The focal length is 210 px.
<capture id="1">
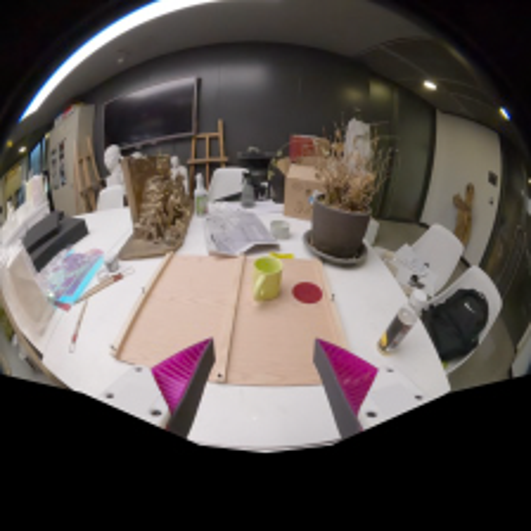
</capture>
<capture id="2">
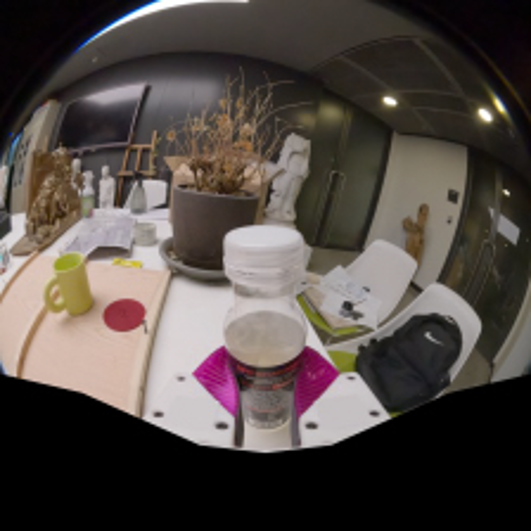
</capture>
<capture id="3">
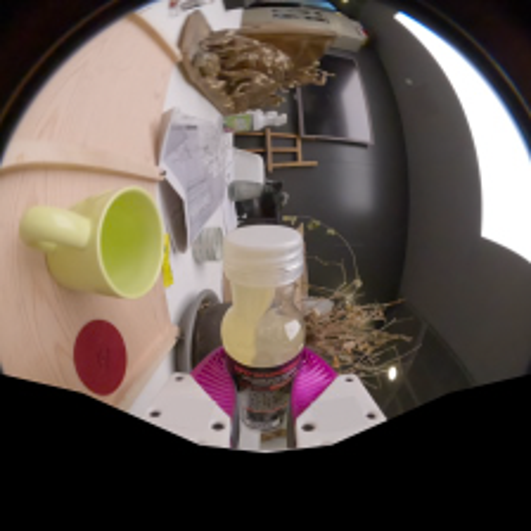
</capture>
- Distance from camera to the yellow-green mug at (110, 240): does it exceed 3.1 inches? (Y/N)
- Y.
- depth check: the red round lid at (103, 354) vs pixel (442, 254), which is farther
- From the camera's viewpoint, the farther of the red round lid at (103, 354) and pixel (442, 254) is pixel (442, 254).
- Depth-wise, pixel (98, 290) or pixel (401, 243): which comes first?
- When pixel (98, 290) and pixel (401, 243) are compared by distance to the camera, the closer is pixel (98, 290).
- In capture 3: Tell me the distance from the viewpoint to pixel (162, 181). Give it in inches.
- Pixel (162, 181) is at a depth of 12 inches.
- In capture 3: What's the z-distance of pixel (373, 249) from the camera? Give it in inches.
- Judging by eye, pixel (373, 249) is 97 inches from the camera.
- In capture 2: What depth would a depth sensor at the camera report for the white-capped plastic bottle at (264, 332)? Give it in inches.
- Judging by eye, the white-capped plastic bottle at (264, 332) is 4 inches from the camera.
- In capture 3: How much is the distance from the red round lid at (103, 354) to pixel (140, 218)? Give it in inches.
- The distance from the red round lid at (103, 354) to pixel (140, 218) is 6 inches.
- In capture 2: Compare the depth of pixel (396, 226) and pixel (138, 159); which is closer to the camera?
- Looking at pixel (396, 226) and pixel (138, 159), the camera sits closer to pixel (138, 159).
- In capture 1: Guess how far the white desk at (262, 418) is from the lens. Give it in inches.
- Looking through the camera, the white desk at (262, 418) is about 12 inches away.
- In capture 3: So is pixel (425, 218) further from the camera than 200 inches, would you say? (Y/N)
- N.
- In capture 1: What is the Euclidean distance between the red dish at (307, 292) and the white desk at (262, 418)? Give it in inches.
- The distance from the red dish at (307, 292) to the white desk at (262, 418) is 15 inches.
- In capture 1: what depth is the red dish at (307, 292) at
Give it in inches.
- Judging by eye, the red dish at (307, 292) is 24 inches from the camera.
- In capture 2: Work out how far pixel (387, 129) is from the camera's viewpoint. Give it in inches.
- The camera sees pixel (387, 129) at a depth of 110 inches.
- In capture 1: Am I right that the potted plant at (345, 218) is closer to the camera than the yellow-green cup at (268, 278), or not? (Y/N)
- N.
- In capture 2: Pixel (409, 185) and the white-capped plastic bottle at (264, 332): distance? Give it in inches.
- From pixel (409, 185) to the white-capped plastic bottle at (264, 332) it is 156 inches.
